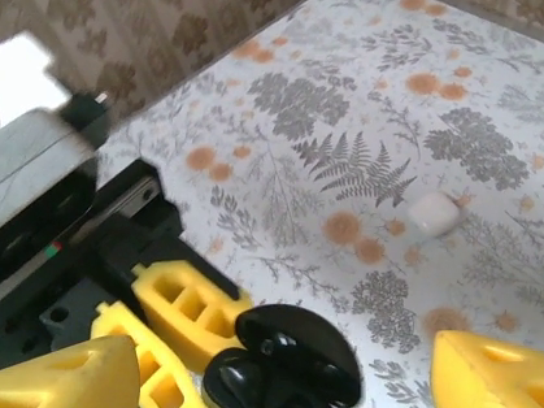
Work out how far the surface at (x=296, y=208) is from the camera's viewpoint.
58.4 centimetres or so.
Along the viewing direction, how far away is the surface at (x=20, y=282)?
17.9 centimetres.
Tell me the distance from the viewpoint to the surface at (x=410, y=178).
Depth: 57.1 centimetres.
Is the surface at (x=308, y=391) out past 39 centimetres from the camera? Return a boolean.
False
